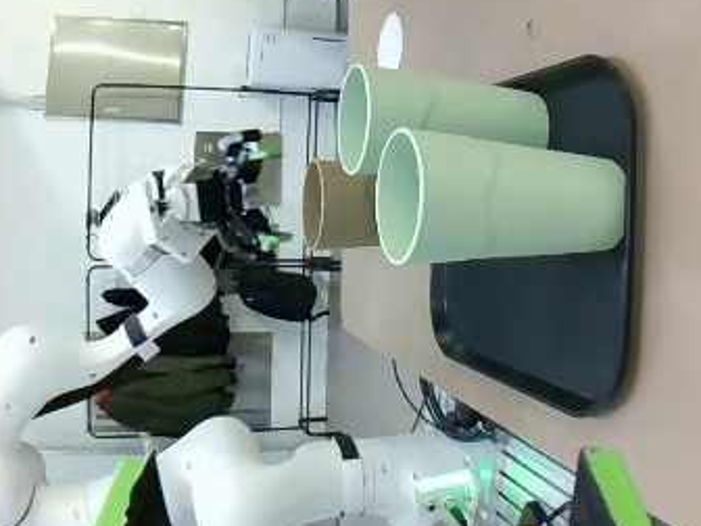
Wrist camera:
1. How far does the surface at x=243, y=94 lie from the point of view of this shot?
4.31 m.
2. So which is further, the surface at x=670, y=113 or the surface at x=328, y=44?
The surface at x=328, y=44.
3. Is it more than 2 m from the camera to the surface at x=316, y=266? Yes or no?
Yes.
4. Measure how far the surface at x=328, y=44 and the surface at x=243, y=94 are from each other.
0.58 m.
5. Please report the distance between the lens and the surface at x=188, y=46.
4.22 m.
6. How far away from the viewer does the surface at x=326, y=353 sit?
4.56 m.
